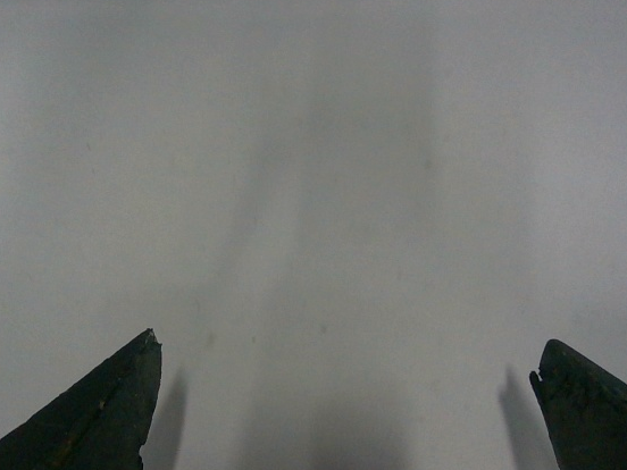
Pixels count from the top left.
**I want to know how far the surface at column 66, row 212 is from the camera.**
about 159 millimetres

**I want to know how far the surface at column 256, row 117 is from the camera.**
about 168 millimetres

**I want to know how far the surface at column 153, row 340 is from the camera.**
about 93 millimetres

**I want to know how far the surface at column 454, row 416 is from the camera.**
about 117 millimetres

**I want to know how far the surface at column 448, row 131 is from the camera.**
about 157 millimetres

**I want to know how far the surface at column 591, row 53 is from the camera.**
about 165 millimetres

